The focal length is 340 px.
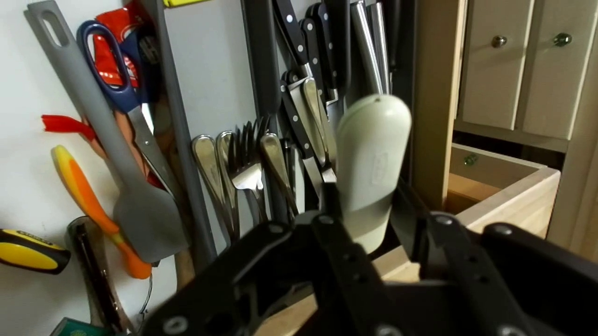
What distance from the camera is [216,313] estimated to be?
84 mm

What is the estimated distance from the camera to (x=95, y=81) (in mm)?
301

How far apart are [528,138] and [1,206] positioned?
3.485 ft

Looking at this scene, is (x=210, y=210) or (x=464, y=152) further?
(x=464, y=152)

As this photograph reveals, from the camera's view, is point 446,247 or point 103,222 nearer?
point 446,247

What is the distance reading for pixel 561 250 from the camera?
109 mm

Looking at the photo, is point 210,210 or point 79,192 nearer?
point 79,192

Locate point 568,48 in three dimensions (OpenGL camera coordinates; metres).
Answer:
(0.586, 0.265, -0.752)

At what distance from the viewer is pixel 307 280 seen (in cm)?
12.3

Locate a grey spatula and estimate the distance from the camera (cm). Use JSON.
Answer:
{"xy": [149, 224], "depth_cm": 36.1}

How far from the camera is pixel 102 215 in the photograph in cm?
33.9

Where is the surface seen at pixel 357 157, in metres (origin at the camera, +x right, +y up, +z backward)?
(0.023, 0.005, -0.143)

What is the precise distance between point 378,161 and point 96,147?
0.937 ft

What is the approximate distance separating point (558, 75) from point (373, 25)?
1.978 ft

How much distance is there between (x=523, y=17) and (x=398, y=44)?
1.748ft

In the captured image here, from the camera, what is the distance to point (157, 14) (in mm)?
276

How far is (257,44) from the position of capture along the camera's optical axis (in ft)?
1.22

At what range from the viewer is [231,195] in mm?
413
